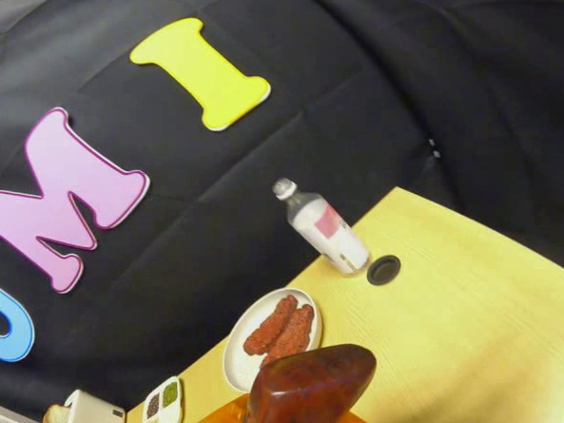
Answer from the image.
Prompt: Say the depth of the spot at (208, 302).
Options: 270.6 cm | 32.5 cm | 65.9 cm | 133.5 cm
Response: 65.9 cm

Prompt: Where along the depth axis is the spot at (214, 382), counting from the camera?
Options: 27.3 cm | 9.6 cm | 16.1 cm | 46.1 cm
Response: 46.1 cm

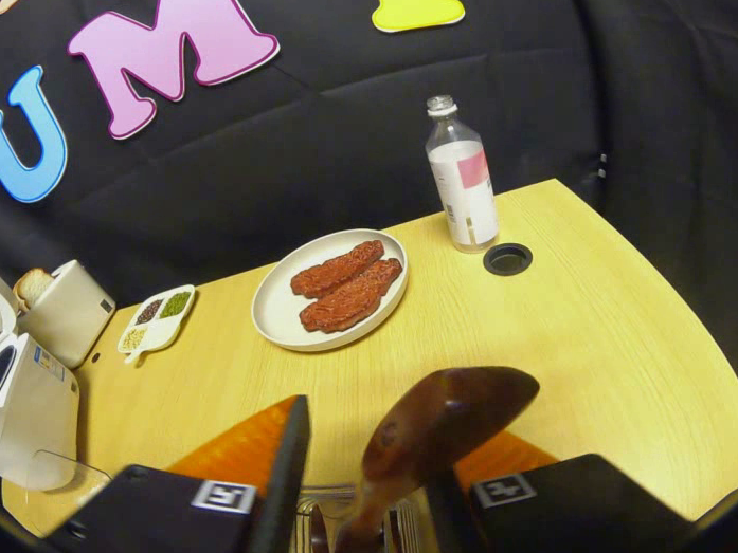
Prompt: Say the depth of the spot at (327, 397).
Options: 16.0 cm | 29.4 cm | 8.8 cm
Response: 29.4 cm

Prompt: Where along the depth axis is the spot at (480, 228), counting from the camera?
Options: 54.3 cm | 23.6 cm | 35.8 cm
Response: 35.8 cm

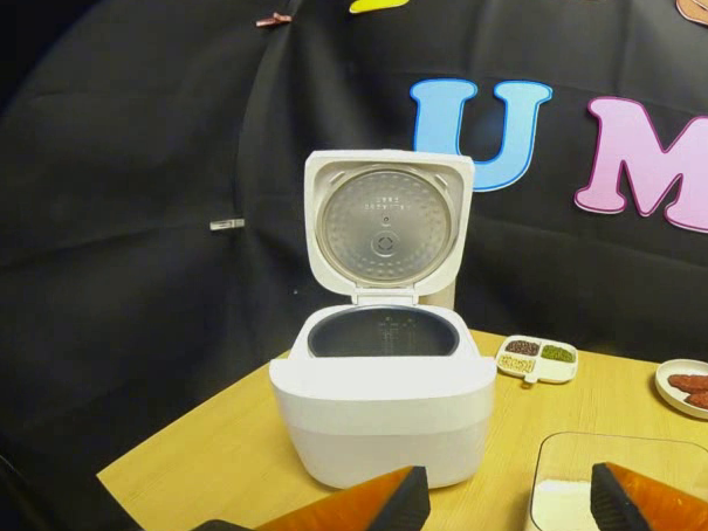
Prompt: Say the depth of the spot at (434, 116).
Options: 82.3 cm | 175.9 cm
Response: 82.3 cm

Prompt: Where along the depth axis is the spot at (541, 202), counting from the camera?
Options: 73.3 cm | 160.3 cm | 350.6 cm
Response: 73.3 cm

